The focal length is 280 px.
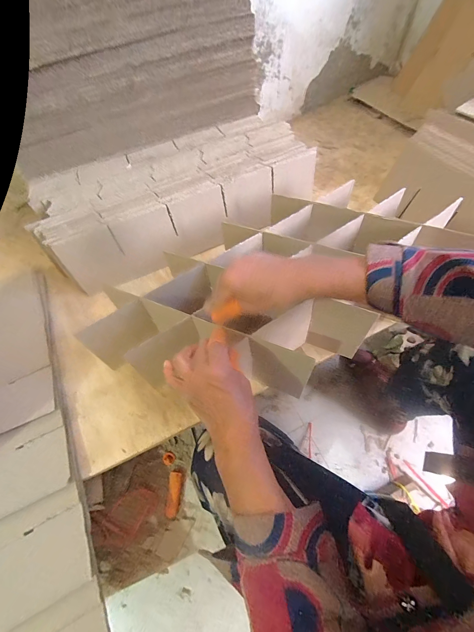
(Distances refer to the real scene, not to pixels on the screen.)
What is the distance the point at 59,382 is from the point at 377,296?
1.680ft

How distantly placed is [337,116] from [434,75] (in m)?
0.27

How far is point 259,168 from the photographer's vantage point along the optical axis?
1.891 ft

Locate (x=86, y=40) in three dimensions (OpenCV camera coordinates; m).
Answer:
(-0.260, -0.476, 0.483)

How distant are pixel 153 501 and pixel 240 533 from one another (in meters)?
0.29

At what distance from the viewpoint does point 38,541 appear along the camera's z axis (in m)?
0.37

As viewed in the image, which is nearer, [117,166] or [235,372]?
[235,372]

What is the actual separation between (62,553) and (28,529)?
58mm

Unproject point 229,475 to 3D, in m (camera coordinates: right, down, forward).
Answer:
(-0.008, 0.166, 0.291)

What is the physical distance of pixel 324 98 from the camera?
0.91 meters

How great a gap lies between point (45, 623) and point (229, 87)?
3.181 feet

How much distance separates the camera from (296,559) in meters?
0.24

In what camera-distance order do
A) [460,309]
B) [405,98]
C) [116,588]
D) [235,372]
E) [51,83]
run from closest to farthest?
1. [460,309]
2. [235,372]
3. [116,588]
4. [51,83]
5. [405,98]

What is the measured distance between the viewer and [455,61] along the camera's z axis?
0.77 metres

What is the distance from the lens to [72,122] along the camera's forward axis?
55.2cm

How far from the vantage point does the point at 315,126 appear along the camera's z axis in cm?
86.3

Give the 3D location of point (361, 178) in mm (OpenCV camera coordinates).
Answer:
(330, -366, 742)

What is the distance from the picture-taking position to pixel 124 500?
0.47 meters

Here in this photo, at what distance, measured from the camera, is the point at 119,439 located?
44.6 cm

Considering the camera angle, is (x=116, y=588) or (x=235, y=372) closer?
(x=235, y=372)

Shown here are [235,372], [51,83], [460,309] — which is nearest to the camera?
[460,309]

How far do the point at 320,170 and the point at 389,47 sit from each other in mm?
520

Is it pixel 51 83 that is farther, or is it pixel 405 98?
pixel 405 98
